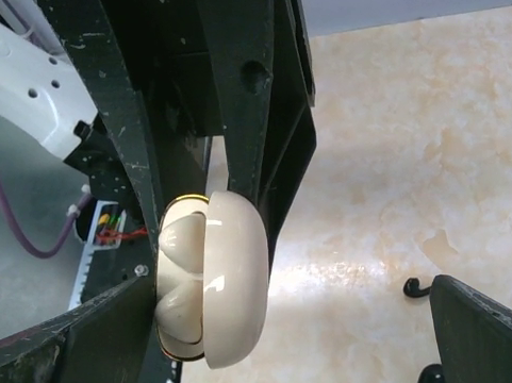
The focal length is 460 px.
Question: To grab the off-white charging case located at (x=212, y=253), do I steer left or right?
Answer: Left for the off-white charging case located at (x=212, y=253).

